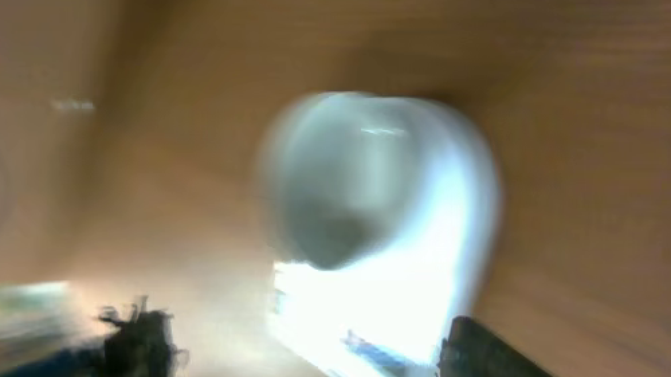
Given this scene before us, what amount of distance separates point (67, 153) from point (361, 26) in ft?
2.479

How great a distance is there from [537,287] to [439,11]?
213mm

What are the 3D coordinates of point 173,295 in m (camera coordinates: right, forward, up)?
(-0.204, 0.542, -0.135)

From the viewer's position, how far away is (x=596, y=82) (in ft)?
0.865

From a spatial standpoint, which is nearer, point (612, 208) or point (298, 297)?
point (612, 208)

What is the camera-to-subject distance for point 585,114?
26.6 centimetres

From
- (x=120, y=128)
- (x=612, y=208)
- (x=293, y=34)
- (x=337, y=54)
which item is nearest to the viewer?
(x=612, y=208)

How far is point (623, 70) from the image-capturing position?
0.838 ft

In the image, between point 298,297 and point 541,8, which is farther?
point 298,297

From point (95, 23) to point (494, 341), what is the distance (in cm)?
99.4

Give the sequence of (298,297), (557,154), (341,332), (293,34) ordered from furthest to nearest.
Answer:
(293,34), (298,297), (341,332), (557,154)

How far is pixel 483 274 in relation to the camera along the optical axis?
0.294 metres

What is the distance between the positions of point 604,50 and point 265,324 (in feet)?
1.164

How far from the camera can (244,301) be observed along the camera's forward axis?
45.1 cm

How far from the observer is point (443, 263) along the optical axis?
0.955 ft

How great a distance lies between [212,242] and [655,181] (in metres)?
0.413

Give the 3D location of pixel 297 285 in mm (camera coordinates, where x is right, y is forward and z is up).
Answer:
(-33, 375, -83)

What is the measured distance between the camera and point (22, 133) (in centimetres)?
83.6

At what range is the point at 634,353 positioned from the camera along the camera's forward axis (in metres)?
0.239

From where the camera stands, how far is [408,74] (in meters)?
0.350

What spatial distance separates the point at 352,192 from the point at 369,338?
0.355 ft

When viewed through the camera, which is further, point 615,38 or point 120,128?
point 120,128

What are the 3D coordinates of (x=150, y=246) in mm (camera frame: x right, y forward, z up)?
(-257, 595, -80)
